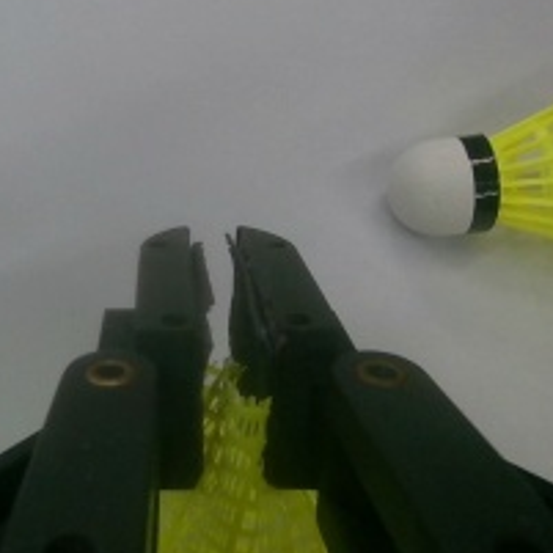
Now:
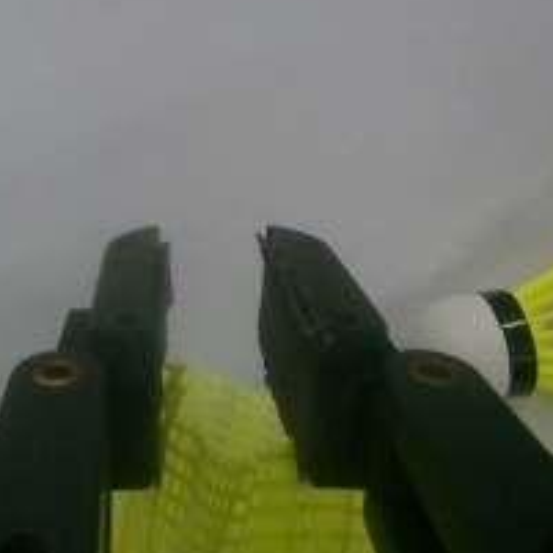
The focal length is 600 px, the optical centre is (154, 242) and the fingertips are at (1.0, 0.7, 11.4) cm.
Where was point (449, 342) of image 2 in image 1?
[419, 180]
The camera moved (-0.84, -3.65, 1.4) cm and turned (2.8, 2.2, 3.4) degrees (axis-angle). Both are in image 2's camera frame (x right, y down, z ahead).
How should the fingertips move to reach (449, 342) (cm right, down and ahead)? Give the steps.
Match in image 1: (419, 180)
Lens distortion: small
Without the rotation = (419, 180) rotated by (-2.8, -2.2, -3.4) degrees = (388, 196)
Parallax in y = 196 - 342 = -146 px
Pixels from centre = 196 - 242 = -46 px
Depth = (focal length × move down - pixels from centre × move ahead) / parallax = (600 × (-3.65) - (-46) × 1.4) / (-146) = (-2190 - (-64.4)) / (-146) = -2125.6 / (-146) = 14.6 cm
Right of the camera = (x - centre x) × depth / focal length = (449 - 154) × 14.6 / 600 = 7.2 cm
Down from the camera = (y - centre y) × depth / focal length = (342 - 242) × 14.6 / 600 = 2.4 cm
Offset = (right, down, depth) - fingertips = (7.2, 2.4, 14.6) - (1.0, 0.7, 11.4) = (6.2, 1.7, 3.2) cm
Between the fingers? no
